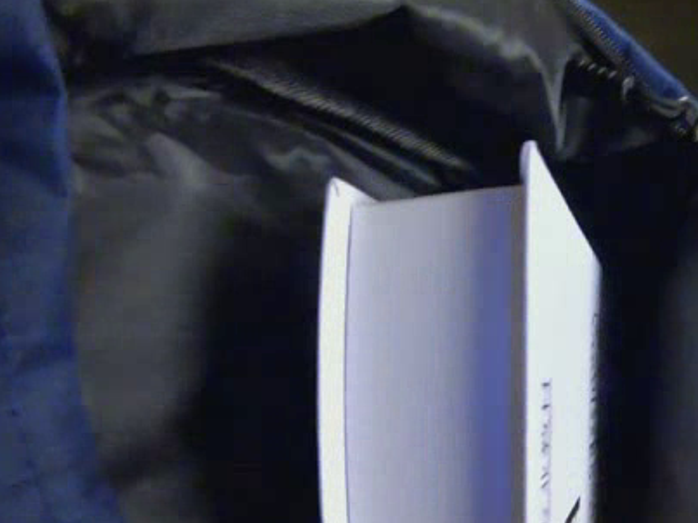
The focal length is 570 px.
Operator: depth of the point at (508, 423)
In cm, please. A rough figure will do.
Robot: It's 7 cm away.
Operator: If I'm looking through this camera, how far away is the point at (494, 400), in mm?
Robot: It's 72 mm away.
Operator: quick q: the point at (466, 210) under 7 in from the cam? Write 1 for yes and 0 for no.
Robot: 1
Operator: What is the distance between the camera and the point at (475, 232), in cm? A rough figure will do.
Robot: It's 8 cm away.
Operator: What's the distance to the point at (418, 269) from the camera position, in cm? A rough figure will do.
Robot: Its depth is about 8 cm.
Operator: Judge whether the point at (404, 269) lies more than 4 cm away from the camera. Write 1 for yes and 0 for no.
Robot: 1
